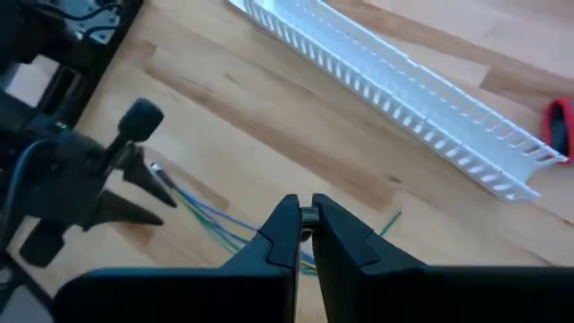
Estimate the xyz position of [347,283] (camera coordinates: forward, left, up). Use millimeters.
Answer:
(64, -14, -27)

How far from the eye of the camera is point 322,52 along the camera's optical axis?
336 mm

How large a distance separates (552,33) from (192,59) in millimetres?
454

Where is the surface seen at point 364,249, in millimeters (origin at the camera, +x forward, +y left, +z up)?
(66, -18, -20)

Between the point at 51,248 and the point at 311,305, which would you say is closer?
the point at 51,248

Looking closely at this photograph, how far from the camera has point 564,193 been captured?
12.09 inches

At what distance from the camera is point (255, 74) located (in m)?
0.407

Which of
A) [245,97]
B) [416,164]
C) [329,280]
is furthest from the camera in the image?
[245,97]

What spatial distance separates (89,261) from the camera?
17.61 inches

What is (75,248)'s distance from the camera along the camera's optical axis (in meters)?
0.456

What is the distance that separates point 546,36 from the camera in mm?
326

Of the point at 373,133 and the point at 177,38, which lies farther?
the point at 177,38

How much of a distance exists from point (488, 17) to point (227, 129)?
1.159ft

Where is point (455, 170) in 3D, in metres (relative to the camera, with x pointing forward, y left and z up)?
(0.334, -0.195, -0.010)

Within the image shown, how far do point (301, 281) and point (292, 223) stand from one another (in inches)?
12.40

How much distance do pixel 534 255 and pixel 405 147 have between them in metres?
0.174

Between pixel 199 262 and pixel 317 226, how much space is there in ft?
1.174

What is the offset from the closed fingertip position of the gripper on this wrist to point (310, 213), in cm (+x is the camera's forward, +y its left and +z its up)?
(-1.6, 0.3, 0.2)

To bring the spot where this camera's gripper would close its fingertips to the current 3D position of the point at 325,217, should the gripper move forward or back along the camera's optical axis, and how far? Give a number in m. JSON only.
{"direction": "back", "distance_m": 0.026}

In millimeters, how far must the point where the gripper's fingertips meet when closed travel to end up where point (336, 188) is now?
261

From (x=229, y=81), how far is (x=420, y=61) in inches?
9.99

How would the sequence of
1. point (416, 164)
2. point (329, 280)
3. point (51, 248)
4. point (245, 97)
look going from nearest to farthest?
point (329, 280), point (51, 248), point (416, 164), point (245, 97)

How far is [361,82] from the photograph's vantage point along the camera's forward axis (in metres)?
0.325

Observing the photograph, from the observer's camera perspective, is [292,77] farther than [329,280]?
Yes

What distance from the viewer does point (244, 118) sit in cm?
40.5

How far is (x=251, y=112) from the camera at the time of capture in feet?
1.324

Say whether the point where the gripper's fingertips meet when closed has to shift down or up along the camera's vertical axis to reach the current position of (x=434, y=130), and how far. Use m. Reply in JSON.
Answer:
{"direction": "up", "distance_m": 0.051}
